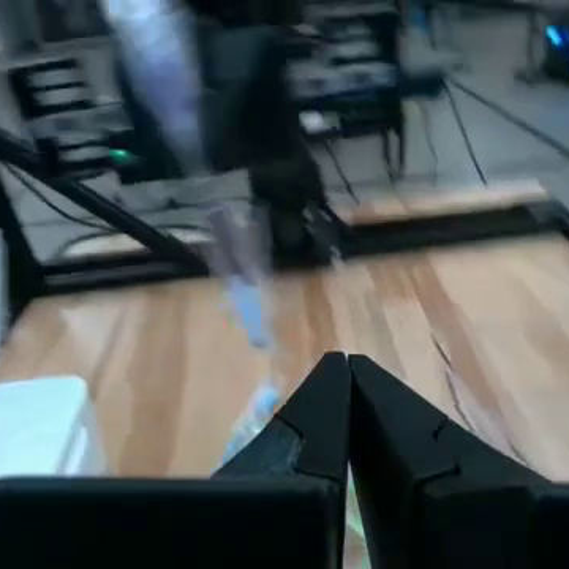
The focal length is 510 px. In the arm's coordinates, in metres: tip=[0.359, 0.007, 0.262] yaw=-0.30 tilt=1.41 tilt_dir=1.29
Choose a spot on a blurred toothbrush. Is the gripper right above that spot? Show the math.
Blurred toothbrush: at (247, 310)
Spot straight below the gripper: below the picture
Gap right in the picture ≈ -0.042 m
Gap up in the picture ≈ 0.122 m
Picture right, in the arm's axes = (cos(yaw), sin(yaw)) = (cos(-0.30), sin(-0.30)) = (0.955, -0.296)
Picture up, in the arm's axes = (-sin(yaw), cos(yaw)) = (0.296, 0.955)
Move = gap right × picture right + gap up × picture up = -0.042 × (0.955, -0.296) + 0.122 × (0.296, 0.955) = (-0.004, 0.129) m
Target = tip + move = (0.359, 0.007) + (-0.004, 0.129) = (0.355, 0.136) m
Distance to move = √((-0.004)² + 0.129²) = 0.129 m
Lined up (within 0.02 m)? 0.129 ≥ 0.02, so no
